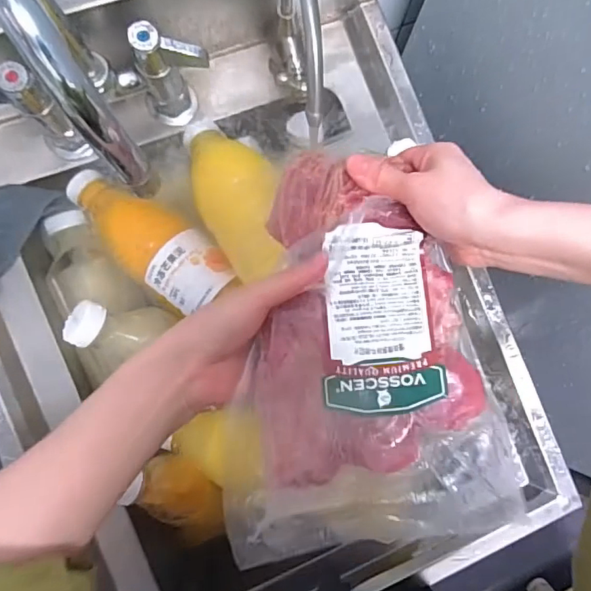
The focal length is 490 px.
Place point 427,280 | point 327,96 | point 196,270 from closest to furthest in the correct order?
point 427,280 < point 196,270 < point 327,96

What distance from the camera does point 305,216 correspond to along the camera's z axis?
33.3cm

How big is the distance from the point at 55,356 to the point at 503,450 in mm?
462

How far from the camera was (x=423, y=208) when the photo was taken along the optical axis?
296mm

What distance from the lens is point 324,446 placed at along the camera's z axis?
305mm

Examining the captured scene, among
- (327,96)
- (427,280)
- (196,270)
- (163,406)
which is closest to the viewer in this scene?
(163,406)

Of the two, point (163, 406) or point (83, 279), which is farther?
point (83, 279)

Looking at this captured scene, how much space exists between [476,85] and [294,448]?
1.524ft

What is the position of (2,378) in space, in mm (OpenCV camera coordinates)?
(-266, 78, 488)

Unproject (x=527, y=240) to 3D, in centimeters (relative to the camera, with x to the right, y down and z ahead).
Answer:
(13.3, -3.1, 26.8)

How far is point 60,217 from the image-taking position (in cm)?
53.6

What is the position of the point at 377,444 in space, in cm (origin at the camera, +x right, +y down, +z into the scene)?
(5.2, 9.4, 30.3)

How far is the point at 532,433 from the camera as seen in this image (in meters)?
0.491

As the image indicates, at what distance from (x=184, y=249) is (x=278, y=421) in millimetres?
231

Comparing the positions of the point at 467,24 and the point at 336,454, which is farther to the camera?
the point at 467,24

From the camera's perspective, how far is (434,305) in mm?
315

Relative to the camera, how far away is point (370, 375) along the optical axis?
1.021 ft

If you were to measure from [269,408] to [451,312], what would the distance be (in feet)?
0.438

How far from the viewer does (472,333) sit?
507 millimetres

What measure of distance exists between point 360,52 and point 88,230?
341mm

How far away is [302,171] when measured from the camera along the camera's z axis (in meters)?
0.336

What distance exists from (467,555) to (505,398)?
0.165 meters

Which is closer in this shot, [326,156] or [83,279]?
[326,156]
